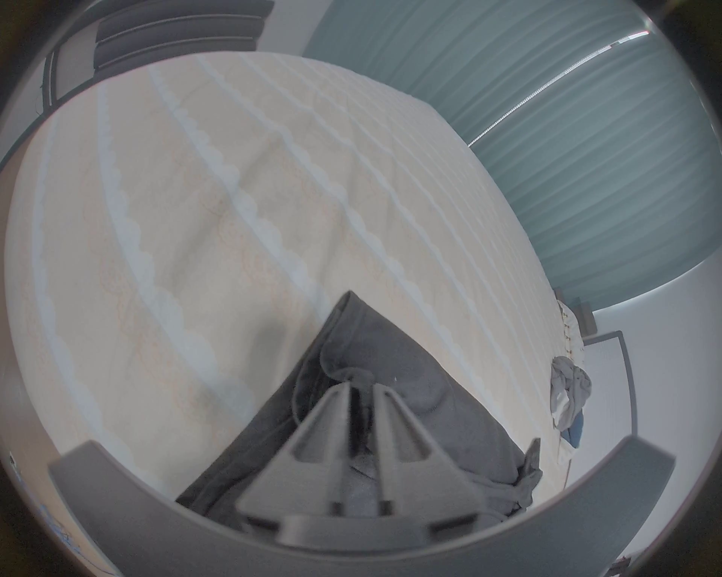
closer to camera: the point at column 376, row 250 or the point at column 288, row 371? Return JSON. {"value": "point at column 288, row 371"}
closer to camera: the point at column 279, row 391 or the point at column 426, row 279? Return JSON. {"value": "point at column 279, row 391"}
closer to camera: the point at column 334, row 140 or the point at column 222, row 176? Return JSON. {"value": "point at column 222, row 176"}
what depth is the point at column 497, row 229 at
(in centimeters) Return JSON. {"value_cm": 45.3}
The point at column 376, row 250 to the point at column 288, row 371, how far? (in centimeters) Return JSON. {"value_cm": 12.1}
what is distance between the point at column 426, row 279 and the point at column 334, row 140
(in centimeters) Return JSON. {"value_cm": 19.4}
